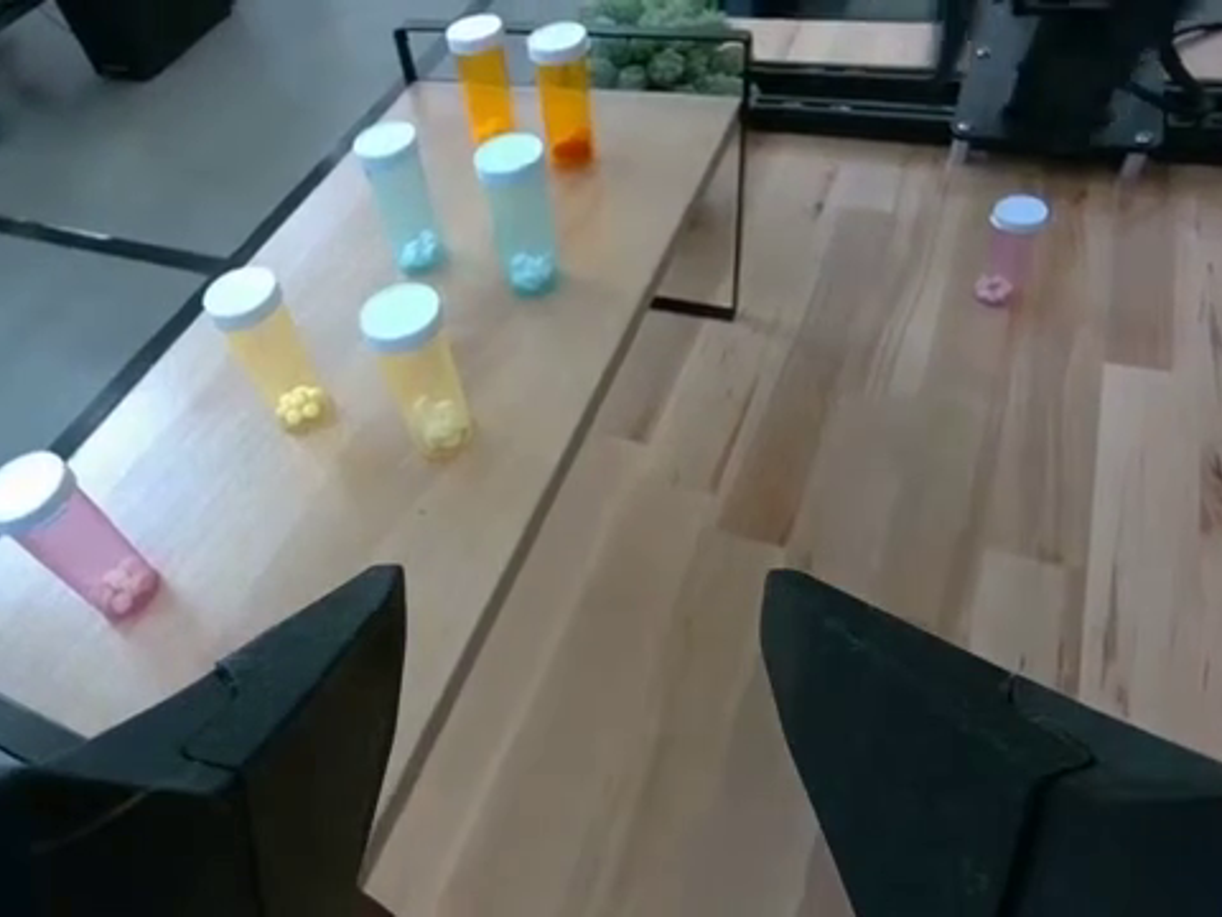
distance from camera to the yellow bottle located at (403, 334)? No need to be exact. 10 in
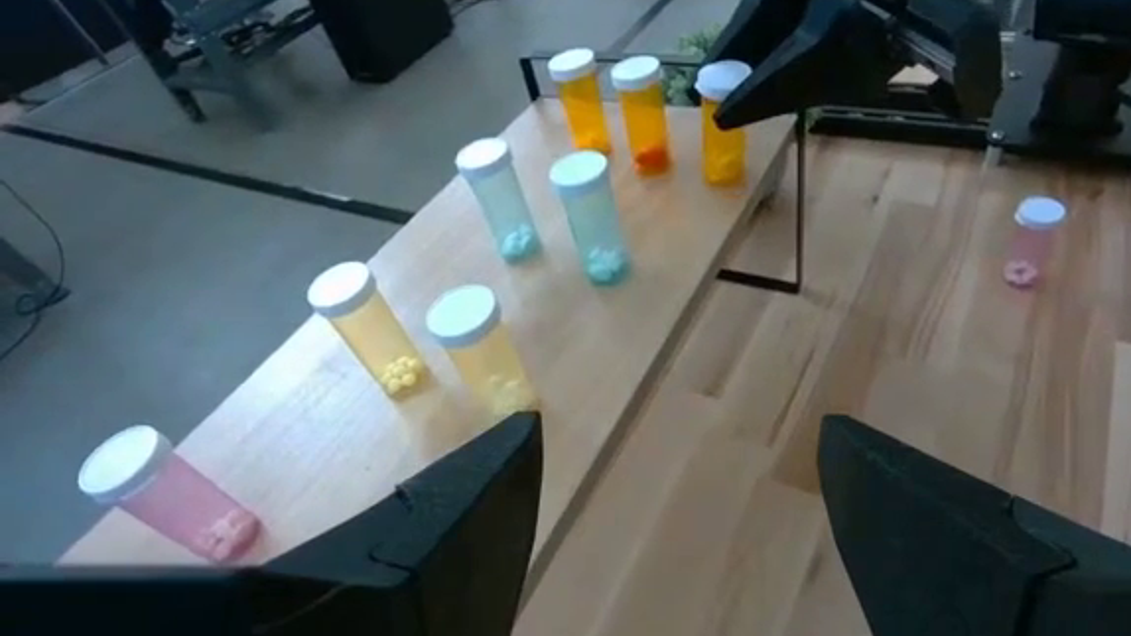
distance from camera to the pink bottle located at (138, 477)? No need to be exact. 8 in
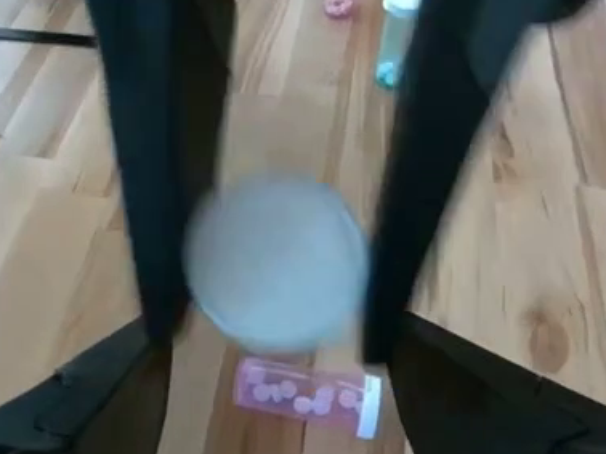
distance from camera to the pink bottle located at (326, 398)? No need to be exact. 9 in
